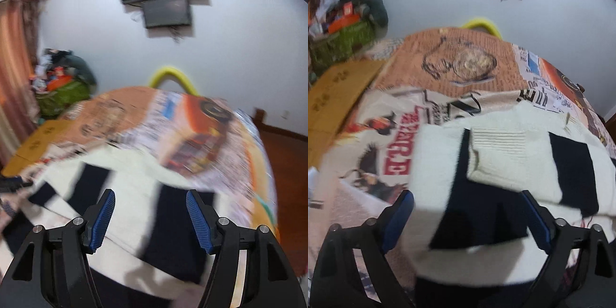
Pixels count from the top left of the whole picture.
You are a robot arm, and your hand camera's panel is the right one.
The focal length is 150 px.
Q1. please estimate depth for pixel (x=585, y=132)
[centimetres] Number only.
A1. 23.0

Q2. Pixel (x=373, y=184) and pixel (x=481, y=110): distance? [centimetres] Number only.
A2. 22.3

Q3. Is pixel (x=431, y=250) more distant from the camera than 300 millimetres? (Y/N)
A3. N

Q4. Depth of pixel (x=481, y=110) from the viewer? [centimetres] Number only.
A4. 26.8

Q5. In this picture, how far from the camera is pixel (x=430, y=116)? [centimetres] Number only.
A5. 26.1

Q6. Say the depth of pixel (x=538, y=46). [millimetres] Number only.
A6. 915

